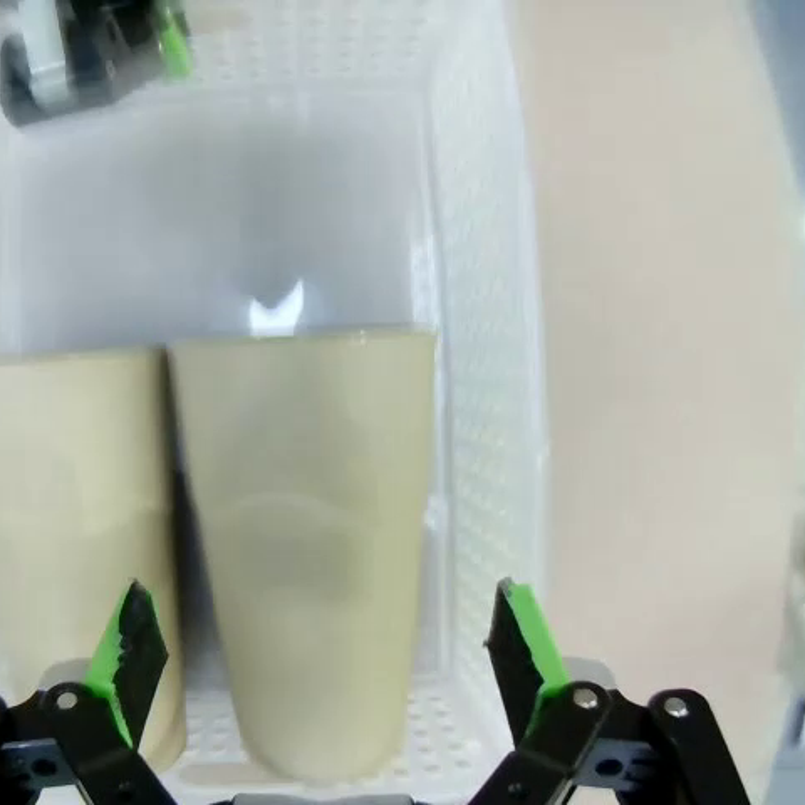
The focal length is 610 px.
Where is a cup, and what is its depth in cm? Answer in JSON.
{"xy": [307, 431], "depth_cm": 16.3}
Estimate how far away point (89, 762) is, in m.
0.076
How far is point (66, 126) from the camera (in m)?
0.248
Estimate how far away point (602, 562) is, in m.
0.273
